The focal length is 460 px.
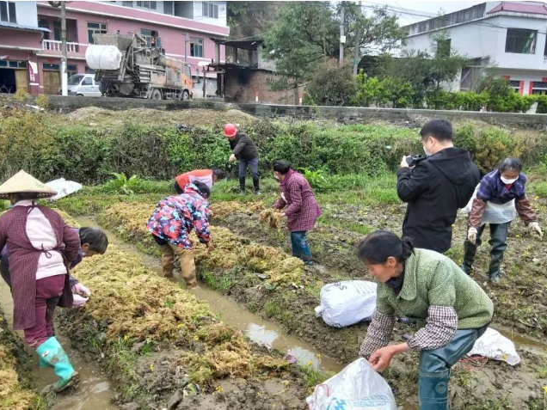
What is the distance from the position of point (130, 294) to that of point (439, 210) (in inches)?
124

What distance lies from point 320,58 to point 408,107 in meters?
8.09

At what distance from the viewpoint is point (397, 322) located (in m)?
4.55

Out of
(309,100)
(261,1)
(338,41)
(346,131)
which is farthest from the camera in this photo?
(261,1)

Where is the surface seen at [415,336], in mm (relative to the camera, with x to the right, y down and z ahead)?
(774, 716, 2486)

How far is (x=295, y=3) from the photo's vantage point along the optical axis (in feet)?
85.8

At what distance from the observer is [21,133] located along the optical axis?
10.3m

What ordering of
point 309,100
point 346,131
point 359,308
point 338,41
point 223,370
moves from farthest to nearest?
1. point 338,41
2. point 309,100
3. point 346,131
4. point 359,308
5. point 223,370

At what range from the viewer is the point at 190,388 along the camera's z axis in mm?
3338

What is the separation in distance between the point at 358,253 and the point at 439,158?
5.22 ft

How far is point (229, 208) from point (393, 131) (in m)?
7.67

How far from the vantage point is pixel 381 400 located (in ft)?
8.32

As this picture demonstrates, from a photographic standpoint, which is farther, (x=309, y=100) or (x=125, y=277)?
(x=309, y=100)

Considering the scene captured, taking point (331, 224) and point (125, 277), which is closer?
point (125, 277)

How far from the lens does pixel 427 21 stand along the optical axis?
3599cm

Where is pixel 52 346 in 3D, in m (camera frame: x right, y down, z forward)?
(-1.67, 1.07, 3.44)

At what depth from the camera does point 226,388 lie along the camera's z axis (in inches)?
134

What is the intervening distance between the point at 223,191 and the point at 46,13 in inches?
1083

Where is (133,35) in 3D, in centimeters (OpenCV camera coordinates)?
(-664, -805, 2163)

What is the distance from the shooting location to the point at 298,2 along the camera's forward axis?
26.4 metres

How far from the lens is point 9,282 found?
3631 mm

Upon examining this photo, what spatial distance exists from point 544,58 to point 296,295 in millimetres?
35304

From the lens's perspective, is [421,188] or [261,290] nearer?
[421,188]
